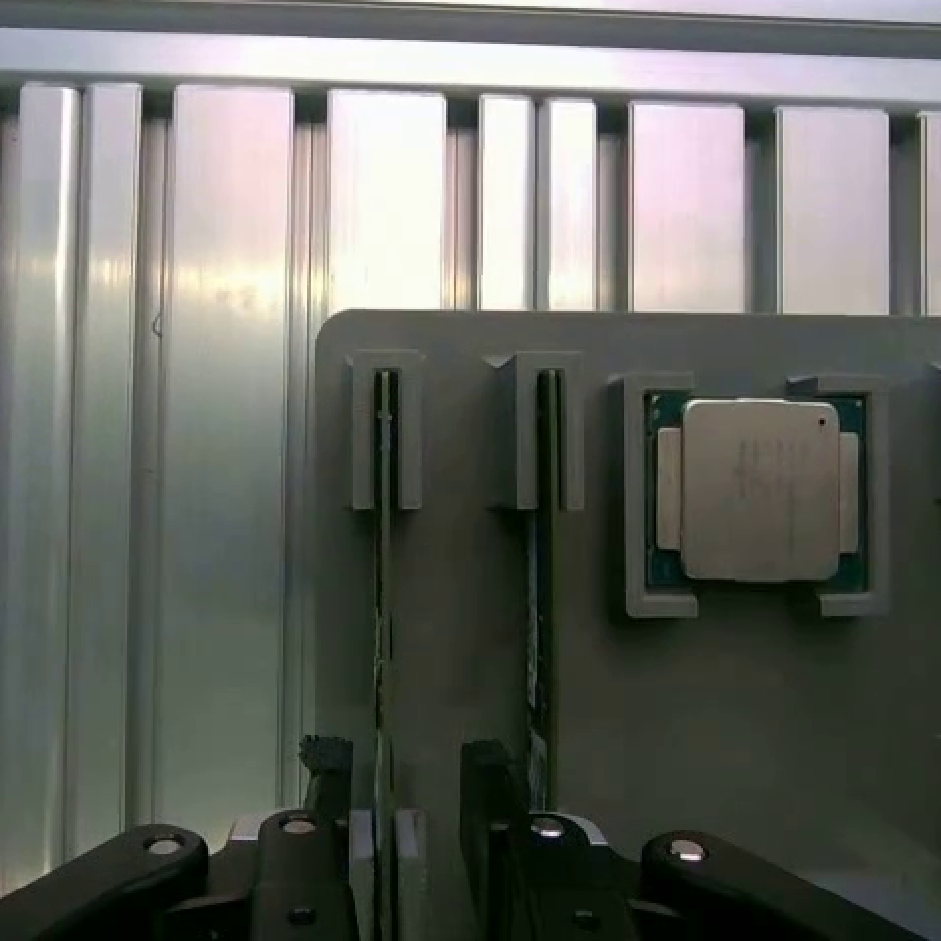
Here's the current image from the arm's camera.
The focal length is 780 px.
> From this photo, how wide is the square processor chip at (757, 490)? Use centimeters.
About 3.7 cm
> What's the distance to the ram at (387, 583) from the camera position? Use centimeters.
About 17.3 cm
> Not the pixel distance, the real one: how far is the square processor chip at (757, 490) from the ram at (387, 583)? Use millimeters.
About 90 mm
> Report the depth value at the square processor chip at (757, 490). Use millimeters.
About 182 mm
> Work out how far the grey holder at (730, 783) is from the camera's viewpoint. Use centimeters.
About 19.3 cm
